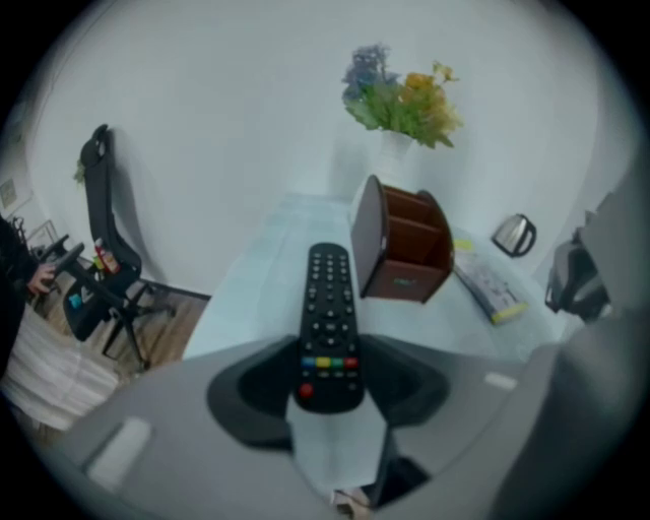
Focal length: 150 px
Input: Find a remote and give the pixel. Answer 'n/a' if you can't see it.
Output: (327, 324)
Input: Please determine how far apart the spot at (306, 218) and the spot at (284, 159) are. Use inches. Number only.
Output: 10.5
